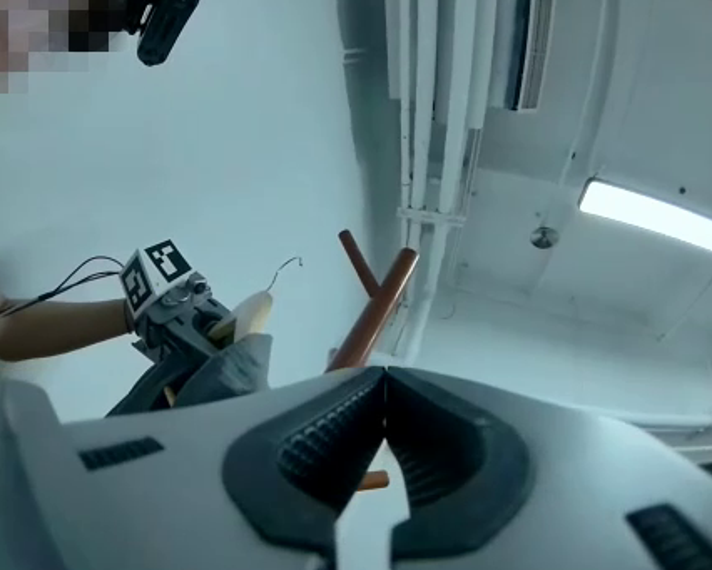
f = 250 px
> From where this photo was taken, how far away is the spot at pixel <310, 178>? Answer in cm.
around 99.7 cm
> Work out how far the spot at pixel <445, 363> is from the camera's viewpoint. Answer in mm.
around 1747 mm
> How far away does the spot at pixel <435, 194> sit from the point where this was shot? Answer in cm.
around 135.6 cm
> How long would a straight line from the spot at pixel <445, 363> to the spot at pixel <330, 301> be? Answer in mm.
around 953 mm
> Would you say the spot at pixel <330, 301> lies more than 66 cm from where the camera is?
yes
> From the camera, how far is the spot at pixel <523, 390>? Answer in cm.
around 152.8 cm
